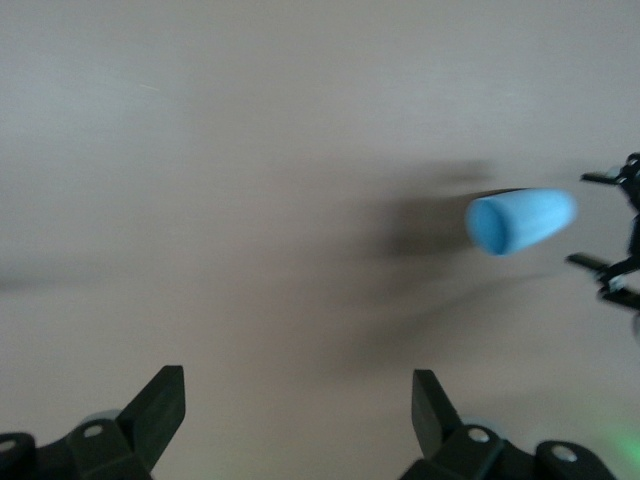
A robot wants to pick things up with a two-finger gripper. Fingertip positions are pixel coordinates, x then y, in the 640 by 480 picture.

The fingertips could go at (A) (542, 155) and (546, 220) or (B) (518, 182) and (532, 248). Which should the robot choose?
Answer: B

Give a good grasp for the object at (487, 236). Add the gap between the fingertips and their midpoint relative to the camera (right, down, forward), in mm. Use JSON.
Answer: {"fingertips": [[524, 180], [531, 249]], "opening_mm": 86, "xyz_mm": [241, -33, 454]}

